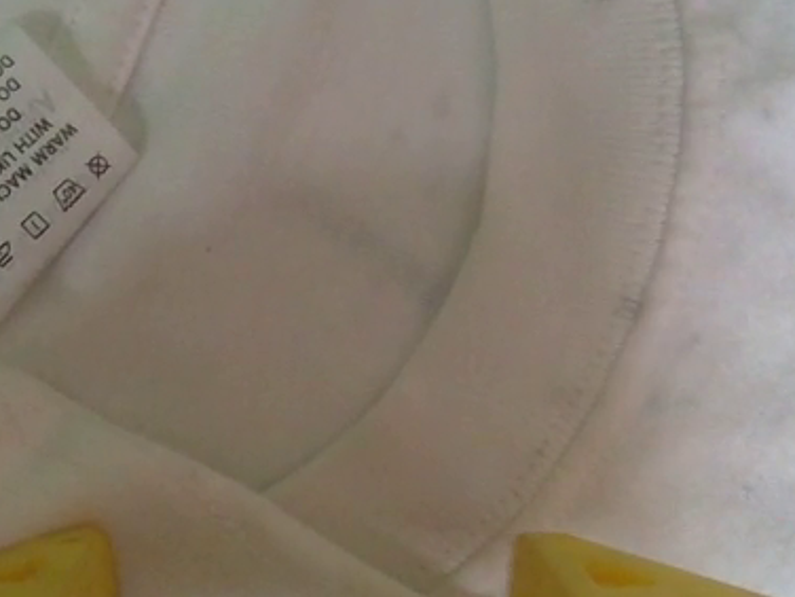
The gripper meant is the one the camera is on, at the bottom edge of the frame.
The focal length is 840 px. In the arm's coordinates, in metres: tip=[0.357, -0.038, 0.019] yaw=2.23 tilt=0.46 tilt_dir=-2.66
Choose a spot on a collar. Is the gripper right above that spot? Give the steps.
Collar: pixel (557, 242)
Where the gripper would land: (309, 567)
Error right in the image: about 0.031 m
Error up in the image: about 0.037 m
Image right, in the arm's axes = (cos(yaw), sin(yaw)) = (cos(2.23), sin(2.23)) = (-0.612, 0.790)
Image up, in the arm's axes = (-sin(yaw), cos(yaw)) = (-0.790, -0.612)
Move = error right * image right + error up * image up = 0.031 * (-0.612, 0.790) + 0.037 * (-0.790, -0.612) = (-0.048, 0.002) m
Target = tip + move = (0.357, -0.038) + (-0.048, 0.002) = (0.309, -0.036) m
Distance to move = sqrt((-0.048)^2 + 0.002^2) = 0.048 m
Lined up (within 0.02 m)? 0.048 >= 0.02, so no
